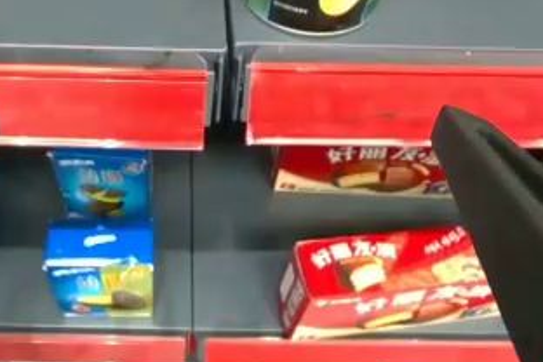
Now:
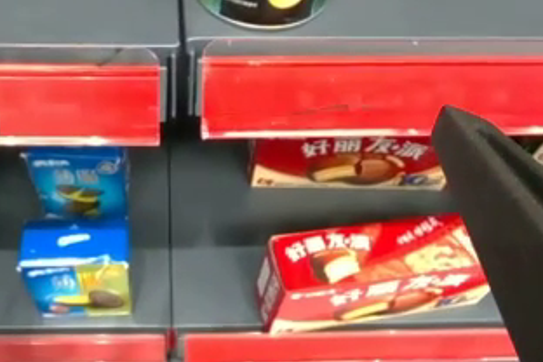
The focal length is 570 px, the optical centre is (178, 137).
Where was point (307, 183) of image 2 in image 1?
[330, 189]
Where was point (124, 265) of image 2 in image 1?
[149, 267]
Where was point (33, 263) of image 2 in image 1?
[59, 263]
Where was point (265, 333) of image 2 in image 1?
[286, 339]
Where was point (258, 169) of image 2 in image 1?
[281, 174]
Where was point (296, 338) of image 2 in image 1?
[317, 345]
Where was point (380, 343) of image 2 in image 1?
[402, 352]
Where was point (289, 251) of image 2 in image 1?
[315, 257]
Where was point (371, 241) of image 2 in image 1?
[398, 249]
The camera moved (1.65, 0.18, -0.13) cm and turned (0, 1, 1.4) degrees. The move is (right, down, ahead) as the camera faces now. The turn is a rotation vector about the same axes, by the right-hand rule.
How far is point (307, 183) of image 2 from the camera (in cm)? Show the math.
Same point in image 1: (330, 189)
Lens distortion: small
Corrected for the turn = (330, 189) rotated by (0, -1, -1.4) degrees = (321, 185)
Parallax in x = 321 - 307 = 14 px
Pixels from centre = 321 - 178 = 143 px
Depth = (focal length × move right - pixels from centre × move ahead) / parallax = (570 × 1.65 - 143 × (-0.13)) / 14 = (940.5 - (-18.59)) / 14 = 959.09 / 14 = 68.5 cm
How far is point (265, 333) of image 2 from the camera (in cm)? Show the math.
Same point in image 1: (286, 339)
Lens distortion: small
Corrected for the turn = (286, 339) rotated by (0, -1, -1.4) degrees = (281, 336)
Parallax in x = 281 - 265 = 16 px
Pixels from centre = 281 - 178 = 103 px
Depth = (focal length × move right - pixels from centre × move ahead) / parallax = (570 × 1.65 - 103 × (-0.13)) / 16 = (940.5 - (-13.39)) / 16 = 953.89 / 16 = 59.6 cm
